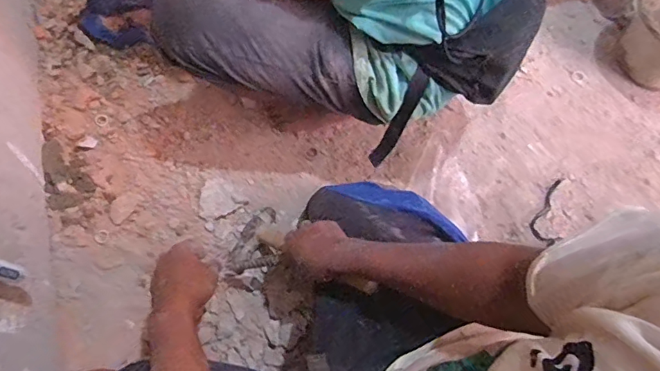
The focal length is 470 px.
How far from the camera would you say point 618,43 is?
1119 millimetres

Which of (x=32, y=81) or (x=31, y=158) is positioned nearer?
(x=31, y=158)

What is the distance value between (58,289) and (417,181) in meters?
0.67

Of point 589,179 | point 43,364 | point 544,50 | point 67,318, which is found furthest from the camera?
point 544,50

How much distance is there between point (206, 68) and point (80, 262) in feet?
1.38

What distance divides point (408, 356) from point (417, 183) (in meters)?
0.42

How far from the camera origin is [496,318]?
50.4 cm

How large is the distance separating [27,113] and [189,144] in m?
0.30

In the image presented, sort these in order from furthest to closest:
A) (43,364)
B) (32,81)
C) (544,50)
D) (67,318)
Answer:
(544,50) → (32,81) → (67,318) → (43,364)

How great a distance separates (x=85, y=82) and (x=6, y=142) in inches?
10.36

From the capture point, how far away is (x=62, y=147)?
87.2 centimetres

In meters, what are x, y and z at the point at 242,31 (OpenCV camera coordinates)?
(-0.121, -0.212, 0.625)

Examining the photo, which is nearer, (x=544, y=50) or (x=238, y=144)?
(x=238, y=144)

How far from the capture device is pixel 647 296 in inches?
10.25

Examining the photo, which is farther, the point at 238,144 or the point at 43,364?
the point at 238,144

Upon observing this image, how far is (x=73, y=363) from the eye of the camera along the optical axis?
76.7 cm

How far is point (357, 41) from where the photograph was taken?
670 mm

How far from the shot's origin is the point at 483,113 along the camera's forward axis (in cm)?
101.9

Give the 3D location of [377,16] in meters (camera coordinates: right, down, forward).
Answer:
(0.062, -0.227, 0.617)

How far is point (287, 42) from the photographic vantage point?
2.104 feet

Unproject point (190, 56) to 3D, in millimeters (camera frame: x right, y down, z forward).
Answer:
(-196, -181, 635)

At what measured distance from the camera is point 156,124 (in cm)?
93.0

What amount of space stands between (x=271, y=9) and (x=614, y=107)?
2.728 feet
